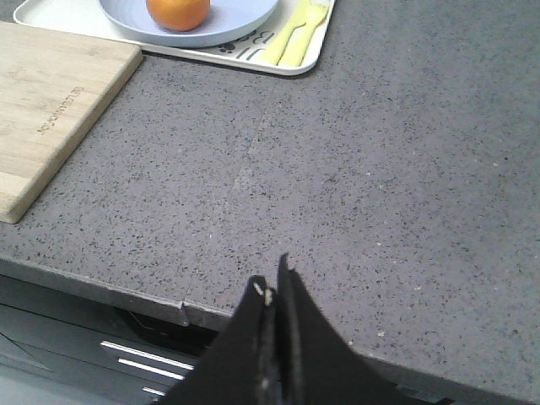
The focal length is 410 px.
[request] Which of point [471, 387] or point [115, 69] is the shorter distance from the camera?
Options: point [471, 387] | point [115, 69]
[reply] point [471, 387]
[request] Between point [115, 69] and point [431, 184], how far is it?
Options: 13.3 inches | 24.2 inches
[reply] 13.3 inches
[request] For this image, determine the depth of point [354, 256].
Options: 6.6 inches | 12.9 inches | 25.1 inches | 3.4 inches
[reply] 12.9 inches
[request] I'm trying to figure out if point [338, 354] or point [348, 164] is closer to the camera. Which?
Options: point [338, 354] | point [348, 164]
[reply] point [338, 354]
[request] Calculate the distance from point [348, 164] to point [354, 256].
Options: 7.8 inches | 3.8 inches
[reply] 3.8 inches
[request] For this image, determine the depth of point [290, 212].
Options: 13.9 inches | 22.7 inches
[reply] 13.9 inches
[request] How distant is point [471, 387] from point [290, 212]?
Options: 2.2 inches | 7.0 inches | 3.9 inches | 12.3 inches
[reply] 7.0 inches
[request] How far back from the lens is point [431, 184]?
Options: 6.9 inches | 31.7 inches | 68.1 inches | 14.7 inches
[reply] 14.7 inches
